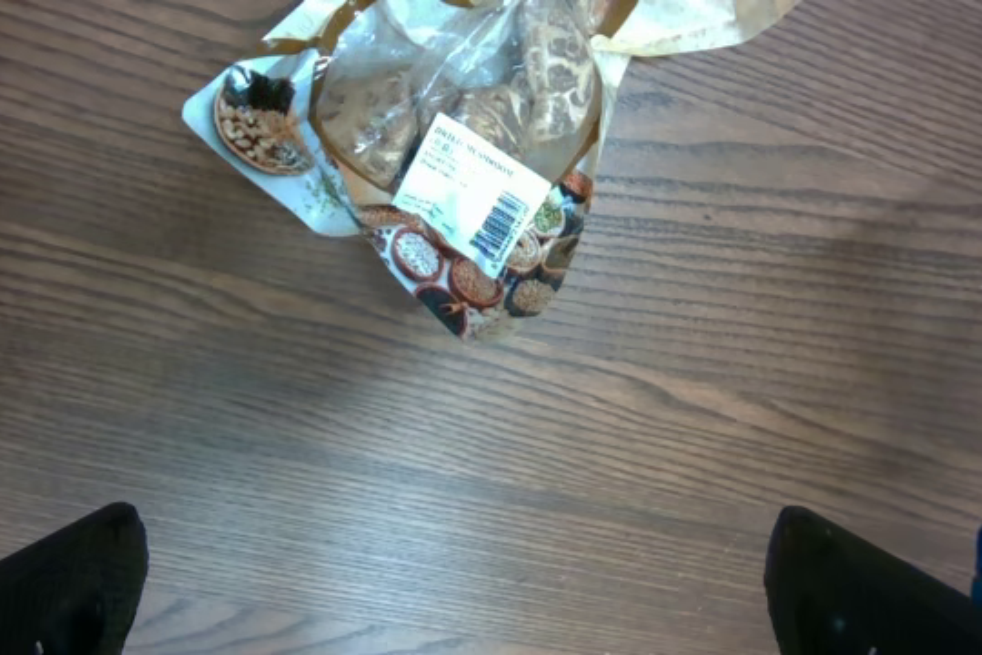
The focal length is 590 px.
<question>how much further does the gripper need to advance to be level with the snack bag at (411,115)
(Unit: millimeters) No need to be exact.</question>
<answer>Looks like 139mm.</answer>
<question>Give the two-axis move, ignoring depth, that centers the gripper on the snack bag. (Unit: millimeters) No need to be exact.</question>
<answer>Correction is 12mm left and 49mm up.</answer>
